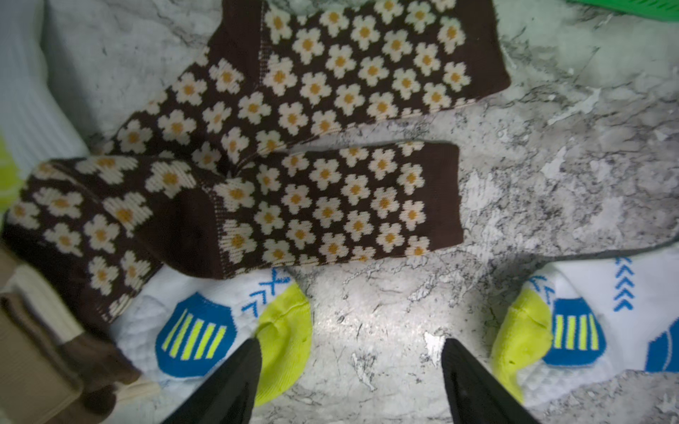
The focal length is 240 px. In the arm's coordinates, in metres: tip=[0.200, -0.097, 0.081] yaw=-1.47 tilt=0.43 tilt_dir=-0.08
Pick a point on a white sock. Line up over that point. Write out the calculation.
White sock: at (628, 289)
Going straight down, the gripper lands at: (338, 284)
Offset right in the picture ≈ 0.217 m
Offset up in the picture ≈ -0.006 m
Picture right, in the arm's axes = (cos(yaw), sin(yaw)) = (cos(-1.47), sin(-1.47)) = (0.101, -0.995)
Picture up, in the arm's axes = (-sin(yaw), cos(yaw)) = (0.995, 0.101)
Move = offset right × picture right + offset up × picture up = 0.217 × (0.101, -0.995) + (-0.006) × (0.995, 0.101) = (0.016, -0.217) m
Goal = tip + move = (0.200, -0.097) + (0.016, -0.217) = (0.216, -0.314) m
Length of the move = √(0.016² + (-0.217)²) = 0.218 m
Lined up before moving (within 0.02 m)? 0.218 ≥ 0.02, so no
